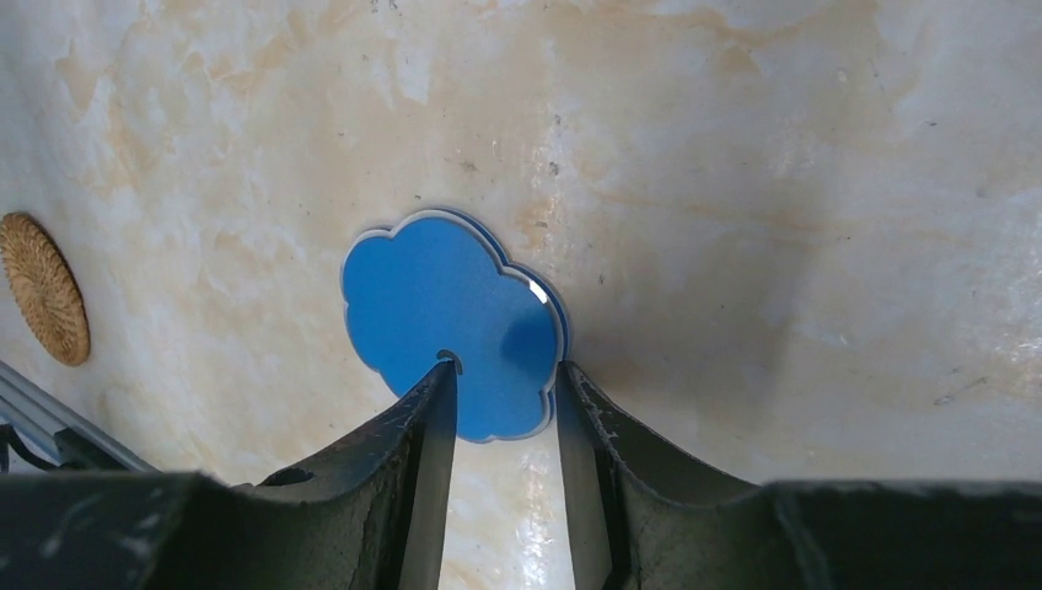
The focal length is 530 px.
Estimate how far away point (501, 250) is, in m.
0.151
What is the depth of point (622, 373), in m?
0.142
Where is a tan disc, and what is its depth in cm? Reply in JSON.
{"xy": [44, 289], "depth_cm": 34.9}
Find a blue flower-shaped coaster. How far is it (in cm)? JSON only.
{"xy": [442, 301], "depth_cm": 16.7}
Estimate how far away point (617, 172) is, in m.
0.127
